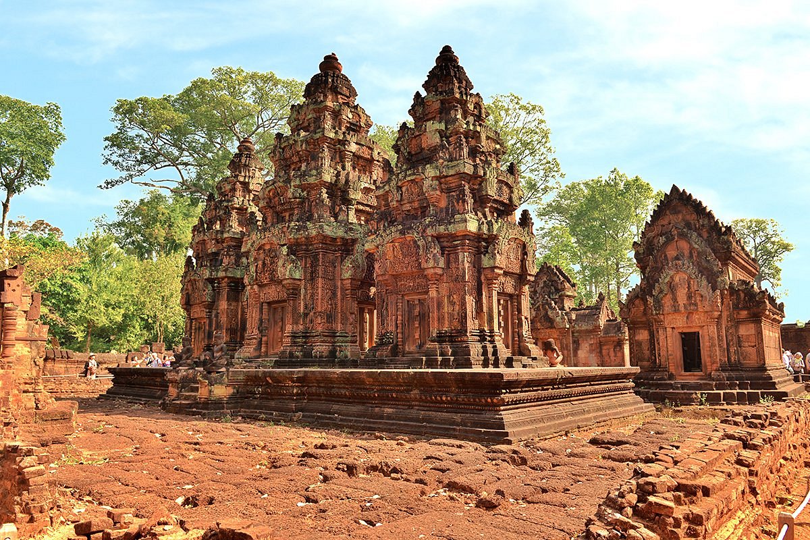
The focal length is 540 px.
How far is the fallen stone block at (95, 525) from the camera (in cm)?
364.8
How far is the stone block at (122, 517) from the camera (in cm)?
399.8
